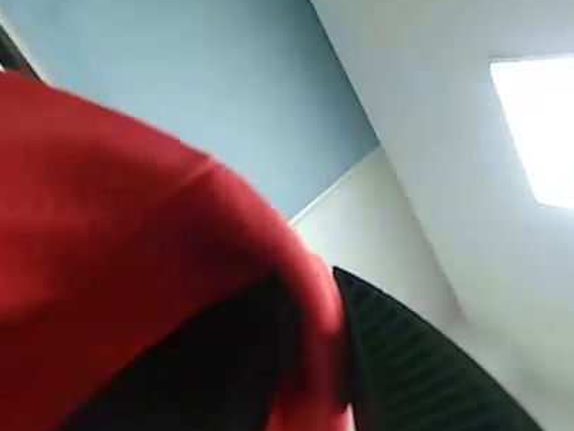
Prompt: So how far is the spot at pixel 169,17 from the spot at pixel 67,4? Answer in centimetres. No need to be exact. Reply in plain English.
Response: The segment joining the spot at pixel 169,17 and the spot at pixel 67,4 has a length of 32 centimetres.

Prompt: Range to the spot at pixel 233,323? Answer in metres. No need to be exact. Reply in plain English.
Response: The camera sees the spot at pixel 233,323 at a depth of 0.12 metres.

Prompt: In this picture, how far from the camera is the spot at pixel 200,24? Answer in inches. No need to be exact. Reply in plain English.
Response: From the viewpoint of this photo, the spot at pixel 200,24 is 89 inches away.

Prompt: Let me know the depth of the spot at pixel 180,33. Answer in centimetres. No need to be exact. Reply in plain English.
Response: Measured from the camera, the spot at pixel 180,33 is 224 centimetres away.

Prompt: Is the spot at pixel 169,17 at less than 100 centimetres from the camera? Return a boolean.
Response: false

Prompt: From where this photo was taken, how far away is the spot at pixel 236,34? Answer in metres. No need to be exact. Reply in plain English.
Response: The spot at pixel 236,34 appears at a camera distance of 2.31 metres.

